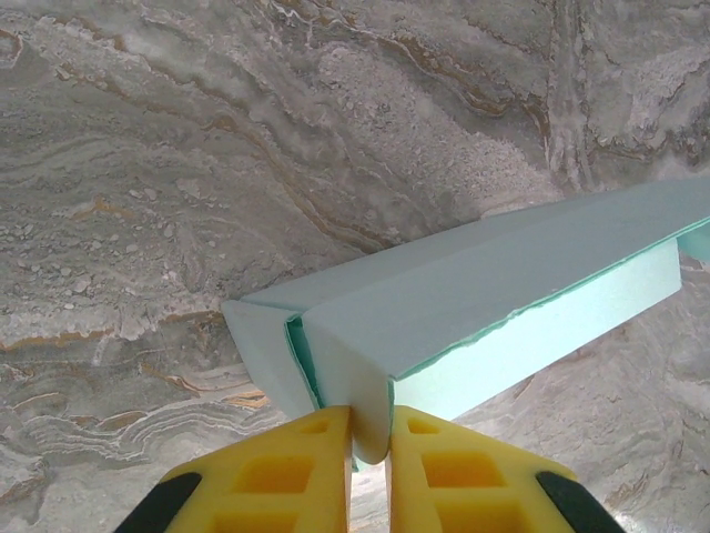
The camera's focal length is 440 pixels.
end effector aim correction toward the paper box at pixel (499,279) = 3.3 cm to the right, then 2.2 cm up.
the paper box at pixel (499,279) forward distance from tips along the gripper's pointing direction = 2.8 cm.
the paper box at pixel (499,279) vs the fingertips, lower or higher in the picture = Higher.
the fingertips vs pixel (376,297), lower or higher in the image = Lower.
